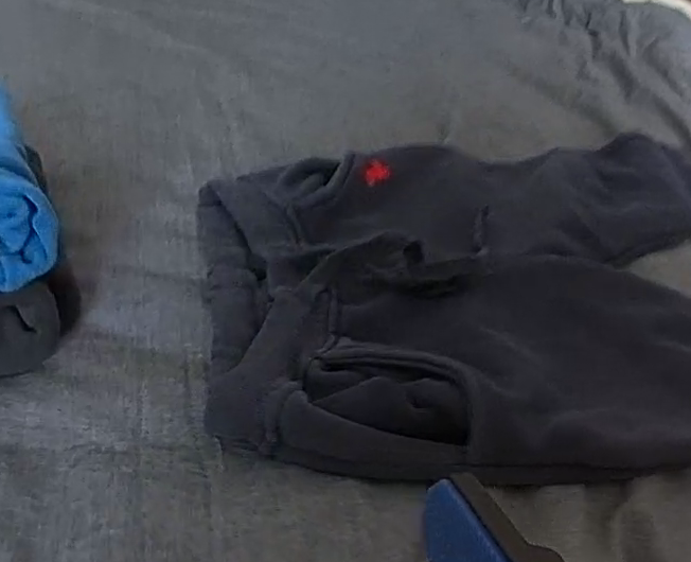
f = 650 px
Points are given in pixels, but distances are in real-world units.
- distance the point at (632, 47) to the point at (277, 530): 86 centimeters
- distance the point at (486, 557) to the point at (672, 408): 25 centimeters
- distance the point at (600, 396) to the point at (151, 281): 25 centimeters
- the point at (600, 396) compared to the point at (437, 420), nearer: the point at (437, 420)
- nearer of the point at (277, 530) and the point at (486, 557): the point at (486, 557)
- depth at the point at (632, 47): 84 centimeters
